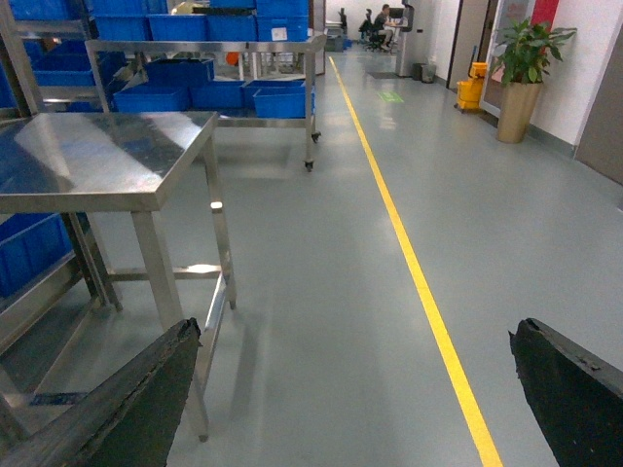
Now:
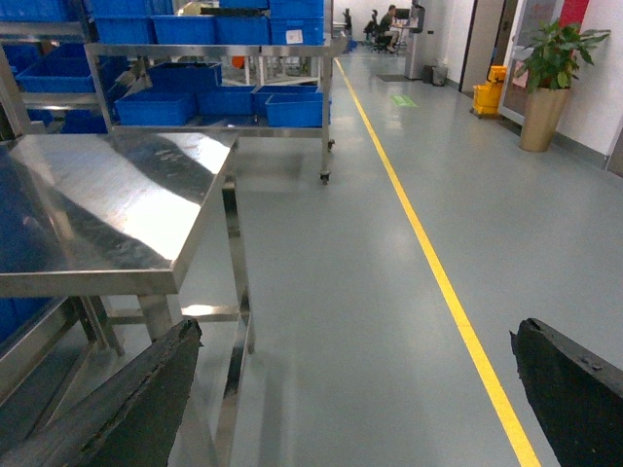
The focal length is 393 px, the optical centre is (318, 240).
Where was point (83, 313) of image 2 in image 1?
[86, 272]
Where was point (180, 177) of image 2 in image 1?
[165, 141]
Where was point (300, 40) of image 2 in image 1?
[284, 37]
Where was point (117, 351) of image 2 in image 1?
[116, 307]
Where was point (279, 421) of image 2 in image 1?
[254, 360]
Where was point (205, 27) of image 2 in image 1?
[197, 25]
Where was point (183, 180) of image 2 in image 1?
[167, 143]
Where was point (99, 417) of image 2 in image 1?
on the gripper
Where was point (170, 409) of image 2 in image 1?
on the gripper
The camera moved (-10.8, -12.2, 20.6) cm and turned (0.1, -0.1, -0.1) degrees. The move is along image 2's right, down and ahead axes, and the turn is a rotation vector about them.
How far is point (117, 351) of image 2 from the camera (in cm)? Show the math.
In image 1: (116, 307)
Lens distortion: small
Without the rotation = (116, 307) rotated by (-0.1, 0.1, 0.1) degrees = (117, 307)
Shift in y = 307 − 351 = -44 px
Pixels from centre = 307 − 240 = 67 px
Depth = (focal length × move down − pixels from centre × move ahead) ÷ shift = (393 × (-12.2) − 67 × 20.6) ÷ (-44) = (-4794.6 − 1380.2) ÷ (-44) = -6174.8 ÷ (-44) = 140.3 cm
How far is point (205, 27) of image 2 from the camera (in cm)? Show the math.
In image 1: (197, 25)
Lens distortion: small
Without the rotation = (197, 25) rotated by (-0.1, 0.1, 0.1) degrees = (198, 26)
Shift in x = 198 − 205 = -7 px, too small to triangulate
Depth ≈ 238.5 cm
